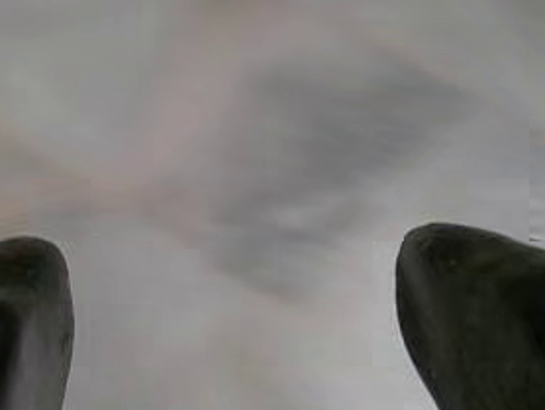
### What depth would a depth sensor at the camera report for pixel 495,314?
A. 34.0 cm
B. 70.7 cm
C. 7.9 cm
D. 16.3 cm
C

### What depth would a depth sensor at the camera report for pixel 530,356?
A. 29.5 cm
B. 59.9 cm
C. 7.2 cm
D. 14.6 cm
C

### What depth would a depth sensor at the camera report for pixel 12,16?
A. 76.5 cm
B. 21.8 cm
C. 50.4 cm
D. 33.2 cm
A

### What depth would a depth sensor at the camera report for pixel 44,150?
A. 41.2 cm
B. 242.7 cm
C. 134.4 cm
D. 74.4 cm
D

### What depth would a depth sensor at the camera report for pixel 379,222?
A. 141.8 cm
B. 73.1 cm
B

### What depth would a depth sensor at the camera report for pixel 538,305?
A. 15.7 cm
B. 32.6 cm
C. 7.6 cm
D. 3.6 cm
C

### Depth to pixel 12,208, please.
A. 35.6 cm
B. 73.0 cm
B

